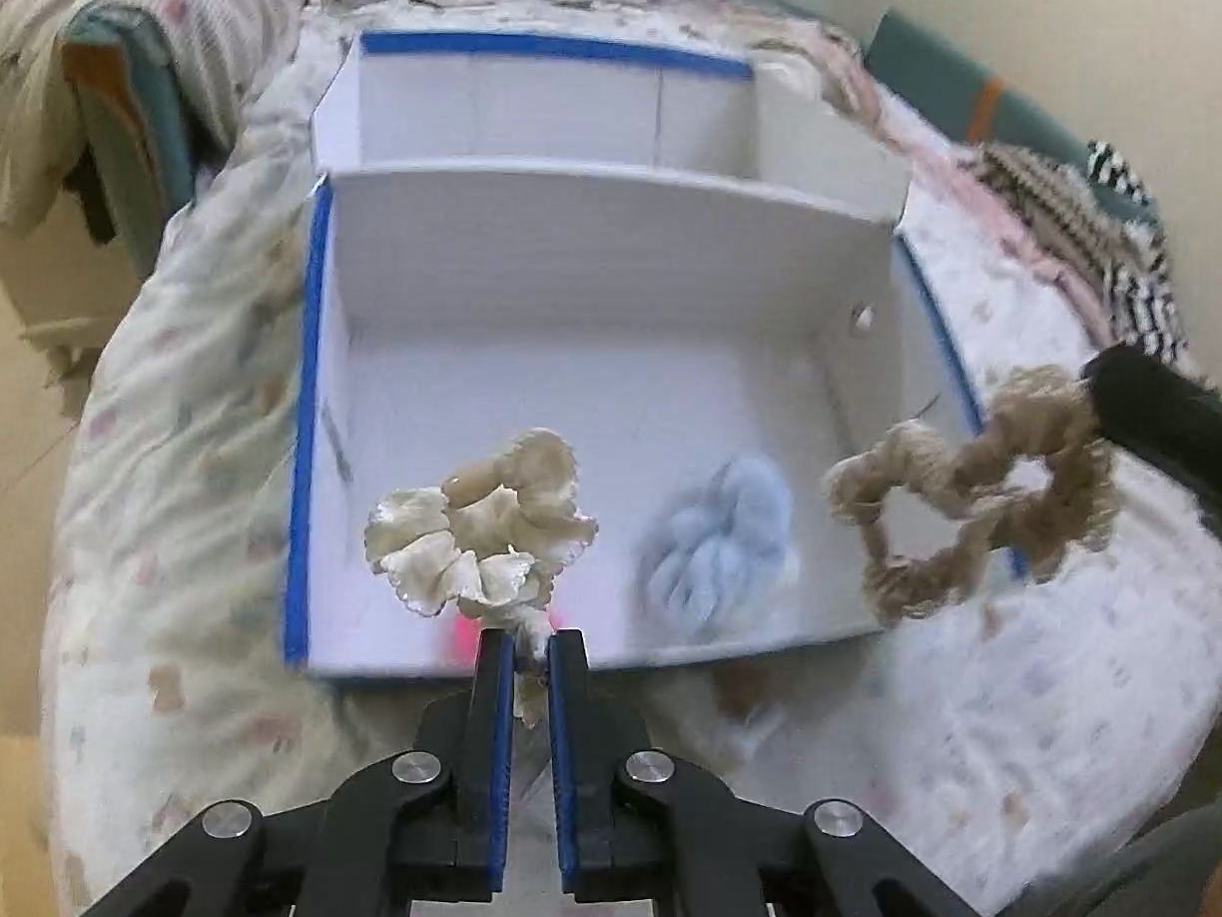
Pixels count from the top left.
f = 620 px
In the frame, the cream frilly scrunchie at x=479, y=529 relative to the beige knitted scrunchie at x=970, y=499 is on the left.
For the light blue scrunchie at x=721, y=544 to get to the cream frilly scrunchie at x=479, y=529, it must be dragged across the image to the left.
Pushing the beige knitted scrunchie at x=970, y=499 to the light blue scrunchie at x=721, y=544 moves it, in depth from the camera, farther
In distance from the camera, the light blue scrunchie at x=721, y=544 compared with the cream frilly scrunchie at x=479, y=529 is farther.
